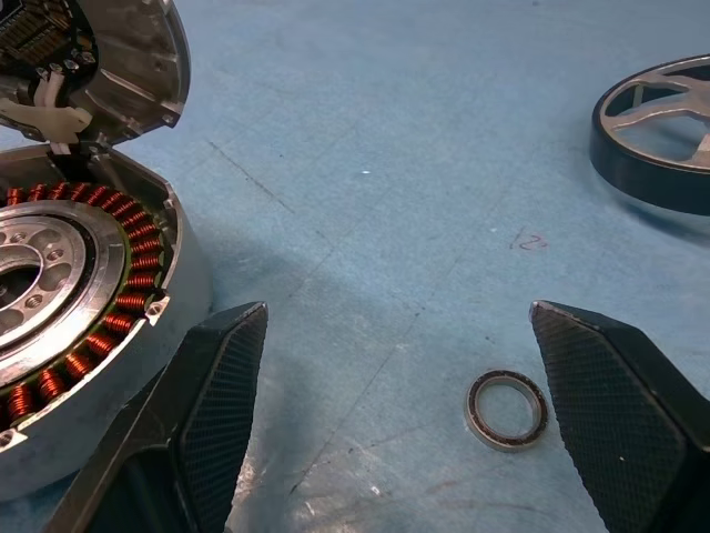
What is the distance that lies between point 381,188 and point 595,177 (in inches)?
3.46

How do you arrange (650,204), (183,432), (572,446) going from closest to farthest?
(183,432), (572,446), (650,204)

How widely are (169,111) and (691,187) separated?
6.38 inches

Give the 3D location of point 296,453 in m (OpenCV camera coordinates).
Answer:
(-0.014, 0.049, 0.116)

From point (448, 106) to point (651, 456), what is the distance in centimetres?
18.3

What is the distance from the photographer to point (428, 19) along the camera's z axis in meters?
0.266

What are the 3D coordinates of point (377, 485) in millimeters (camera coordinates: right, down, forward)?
(7, 55, 112)

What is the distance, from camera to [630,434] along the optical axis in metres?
0.067

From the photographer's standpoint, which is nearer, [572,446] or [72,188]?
[572,446]

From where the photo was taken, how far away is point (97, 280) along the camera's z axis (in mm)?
114

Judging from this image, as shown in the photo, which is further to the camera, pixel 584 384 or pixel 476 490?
pixel 476 490

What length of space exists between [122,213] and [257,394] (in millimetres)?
67

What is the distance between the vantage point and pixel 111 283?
11.3cm

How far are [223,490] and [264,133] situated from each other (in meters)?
0.171

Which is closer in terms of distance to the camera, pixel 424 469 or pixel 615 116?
pixel 424 469

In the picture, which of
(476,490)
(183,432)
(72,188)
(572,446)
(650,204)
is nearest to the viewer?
(183,432)

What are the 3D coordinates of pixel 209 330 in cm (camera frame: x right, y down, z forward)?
(-2.8, 1.2, 8.5)

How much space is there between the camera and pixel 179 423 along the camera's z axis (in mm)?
62

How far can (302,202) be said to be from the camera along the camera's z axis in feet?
0.586

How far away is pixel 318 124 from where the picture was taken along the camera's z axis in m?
0.211

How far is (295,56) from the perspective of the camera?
9.86 inches

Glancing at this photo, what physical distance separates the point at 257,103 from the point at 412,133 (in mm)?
83

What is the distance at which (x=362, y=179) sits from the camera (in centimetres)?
18.5
